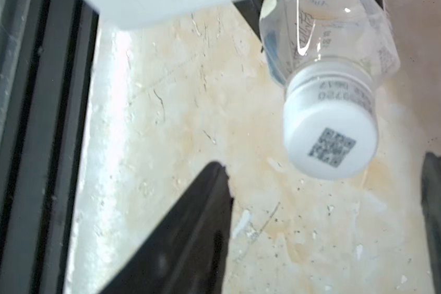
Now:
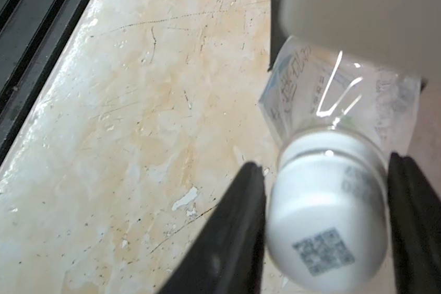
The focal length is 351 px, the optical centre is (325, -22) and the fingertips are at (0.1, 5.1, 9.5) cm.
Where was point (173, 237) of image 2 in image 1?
[243, 260]
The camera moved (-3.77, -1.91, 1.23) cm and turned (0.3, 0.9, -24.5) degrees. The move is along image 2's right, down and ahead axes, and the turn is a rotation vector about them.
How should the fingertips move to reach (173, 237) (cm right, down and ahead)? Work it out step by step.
Match in image 1: (243, 260)
Lens distortion: small, but non-square pixels can throw off triangulation
Estimated depth ≈ 27.6 cm
Right of the camera ≈ -12.0 cm
Down from the camera ≈ 19.0 cm
From the fingertips = (right, down, depth) - fingertips = (-12.0, 19.0, 27.6) - (0.1, 5.1, 9.5) = (-12.1, 13.9, 18.1) cm
Is that point where the fingertips would close? no
